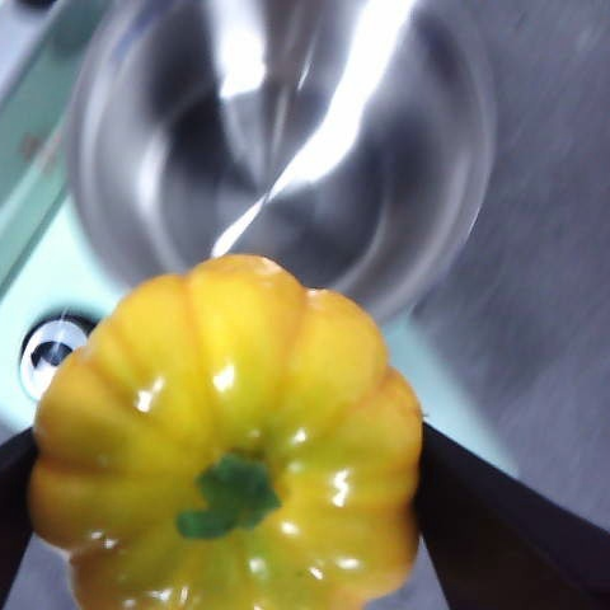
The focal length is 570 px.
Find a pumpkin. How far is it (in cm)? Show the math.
Position in the image: (226, 440)
Edge pixels: (34, 432), (421, 432)
Size in the image = 421 - 34 = 387 px
Physical size ≈ 6.9 cm
Depth = focal length × physical size / size in the image = 570 × 6.9 / 387 = 10.2 cm
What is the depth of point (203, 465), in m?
0.09
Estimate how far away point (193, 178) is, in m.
0.28
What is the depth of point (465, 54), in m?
0.21
